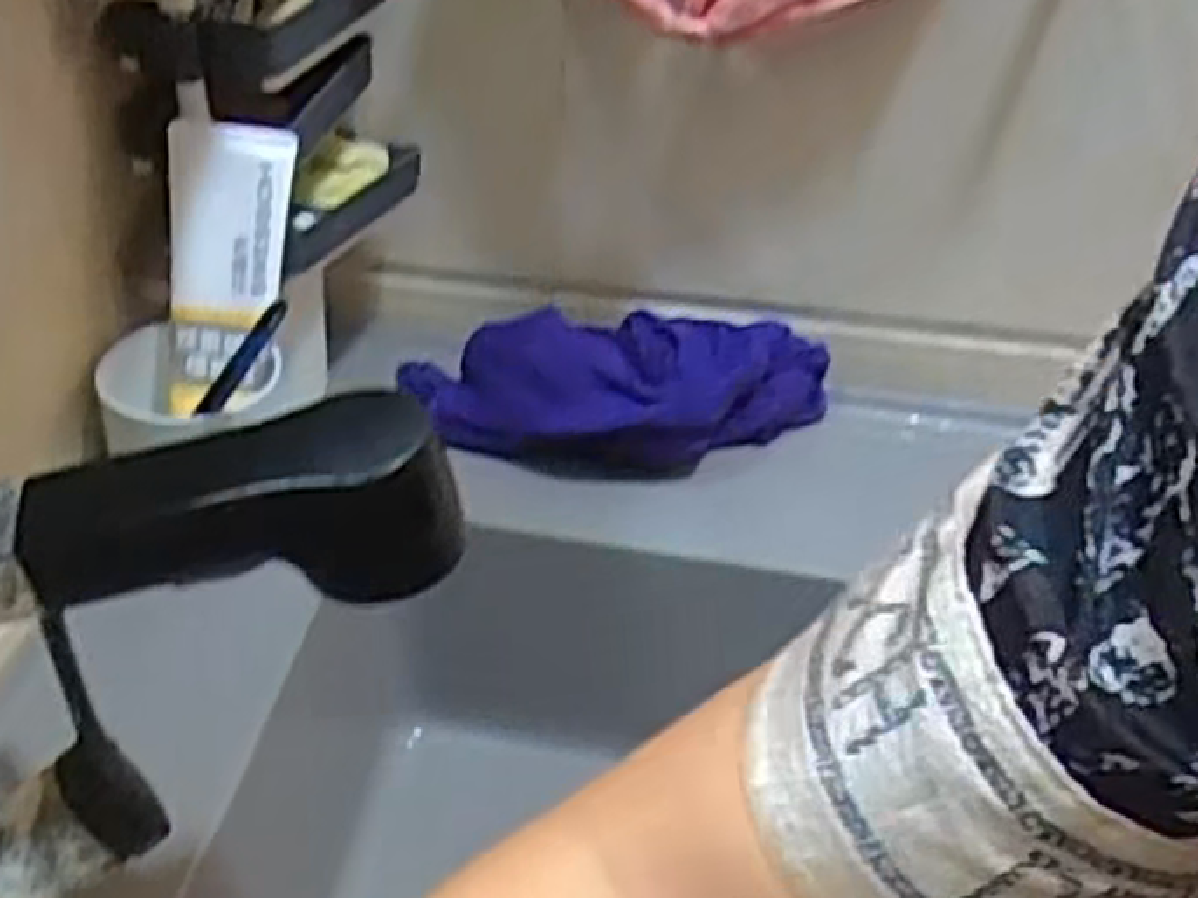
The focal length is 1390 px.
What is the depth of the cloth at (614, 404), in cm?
73.6
